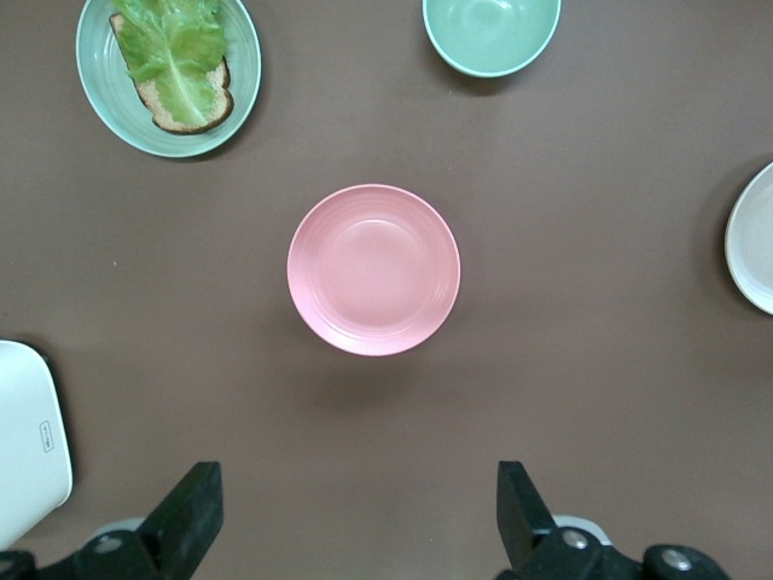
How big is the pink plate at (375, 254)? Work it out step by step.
Physical span: about 19.6 cm
Opposite edges: (288, 270), (459, 270)
Span in the image = 459 - 288 = 171 px
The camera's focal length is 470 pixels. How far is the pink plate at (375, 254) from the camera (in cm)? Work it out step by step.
Depth = focal length * physical span / span in the image = 470 * 19.6 / 171 = 53.9 cm
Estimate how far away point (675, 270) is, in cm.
54.7
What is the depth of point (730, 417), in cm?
58.1
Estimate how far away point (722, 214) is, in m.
0.534
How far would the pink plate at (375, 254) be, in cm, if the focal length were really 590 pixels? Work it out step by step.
Depth = focal length * physical span / span in the image = 590 * 19.6 / 171 = 67.6 cm
